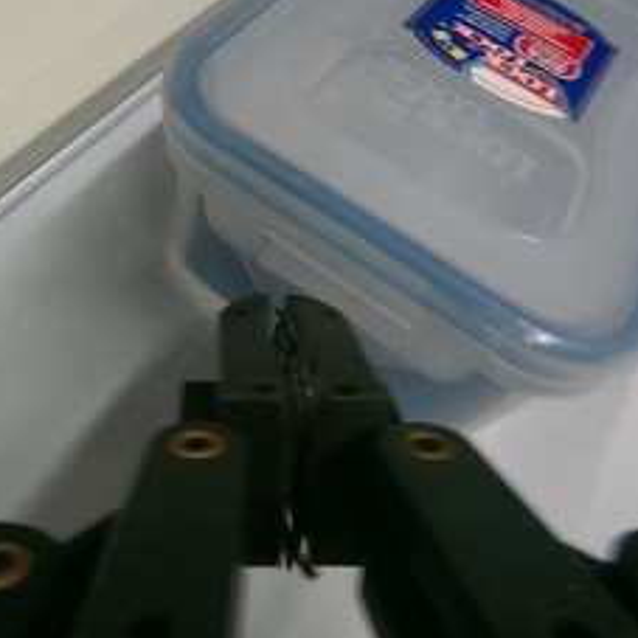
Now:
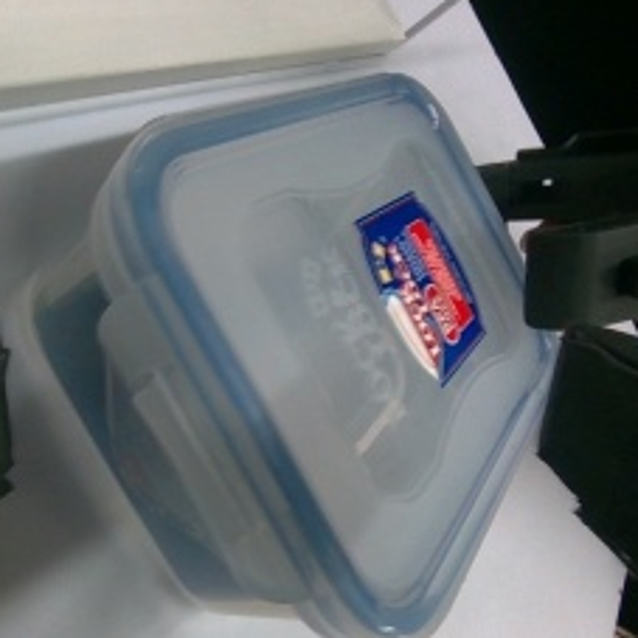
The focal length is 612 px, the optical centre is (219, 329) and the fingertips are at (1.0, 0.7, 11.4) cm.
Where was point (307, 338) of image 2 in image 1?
[392, 141]
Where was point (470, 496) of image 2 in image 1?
out of view
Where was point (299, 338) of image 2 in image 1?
[383, 145]
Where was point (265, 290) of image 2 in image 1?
[332, 123]
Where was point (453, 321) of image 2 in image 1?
[566, 58]
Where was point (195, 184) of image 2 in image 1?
[232, 73]
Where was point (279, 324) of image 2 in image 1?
[357, 142]
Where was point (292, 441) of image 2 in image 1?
[408, 228]
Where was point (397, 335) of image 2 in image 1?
[495, 99]
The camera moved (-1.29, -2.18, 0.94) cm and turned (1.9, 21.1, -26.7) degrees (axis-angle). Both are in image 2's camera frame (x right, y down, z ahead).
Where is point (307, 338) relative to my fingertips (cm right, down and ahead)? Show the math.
Match in image 1: (392, 141)
Lens distortion: small
With the camera's turn undone = (392, 141) rotated by (-1.9, -21.1, 26.7) degrees = (226, 214)
Shift in y = 214 - 338 = -124 px
Pixels from centre = 214 - 329 = -115 px
Depth = (focal length · move down - pixels from centre · move ahead) / shift = (612 · (-2.18) - (-115) · 0.94) / (-124) = (-1334.16 - (-108.1)) / (-124) = -1226.06 / (-124) = 9.9 cm
Right of the camera = (x - centre x) · depth / focal length = (307 - 219) · 9.9 / 612 = 1.4 cm
Down from the camera = (y - centre y) · depth / focal length = (338 - 329) · 9.9 / 612 = 0.1 cm
Offset = (right, down, depth) - fingertips = (1.4, 0.1, 9.9) - (1.0, 0.7, 11.4) = (0.4, -0.6, -1.5) cm
Between the fingers? maybe
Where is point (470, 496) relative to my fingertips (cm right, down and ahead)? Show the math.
Match in image 1: out of view, so can't triangulate
Depth by eye ≈ 11.6 cm
Right of the camera = (x - centre x) · depth / focal length = (470 - 219) · 11.6 / 612 = 4.8 cm
Down from the camera = (y - centre y) · depth / focal length = (496 - 329) · 11.6 / 612 = 3.2 cm
Offset = (right, down, depth) - fingertips = (4.8, 3.2, 11.6) - (1.0, 0.7, 11.4) = (3.8, 2.5, 0.2) cm
Between the fingers? no
